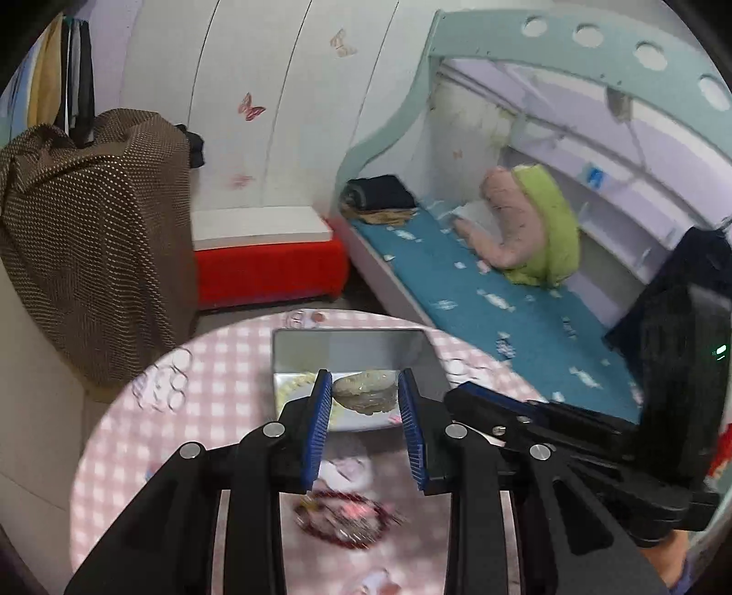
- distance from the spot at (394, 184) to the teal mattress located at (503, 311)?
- 81.4 centimeters.
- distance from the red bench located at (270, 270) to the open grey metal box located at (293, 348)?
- 99.4 centimeters.
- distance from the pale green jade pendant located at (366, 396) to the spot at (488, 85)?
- 191.0 centimeters.
